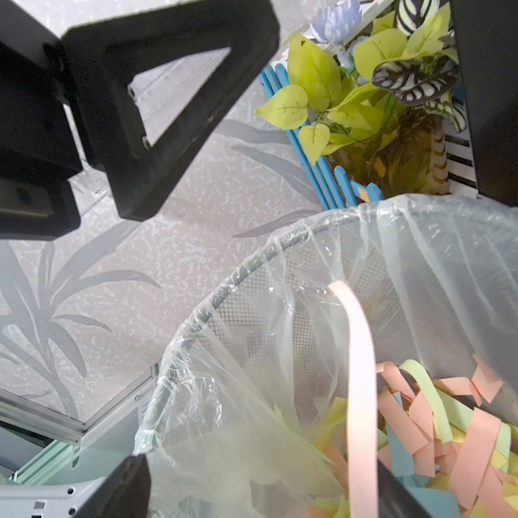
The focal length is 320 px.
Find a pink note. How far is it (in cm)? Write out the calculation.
Position in the image: (472, 463)
Opposite edges: (458, 501), (489, 414)
Apparent size = √((489 − 458)² + (501 − 414)²) = 92 px
True size ≈ 7.1 cm
Depth = focal length × true size / apparent size = 320 × 7.1 / 92 = 24.7 cm
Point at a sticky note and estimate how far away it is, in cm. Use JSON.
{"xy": [412, 366], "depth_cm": 29.8}
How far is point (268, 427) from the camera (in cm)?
24.8
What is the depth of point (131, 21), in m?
0.11
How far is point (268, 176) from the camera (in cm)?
53.4
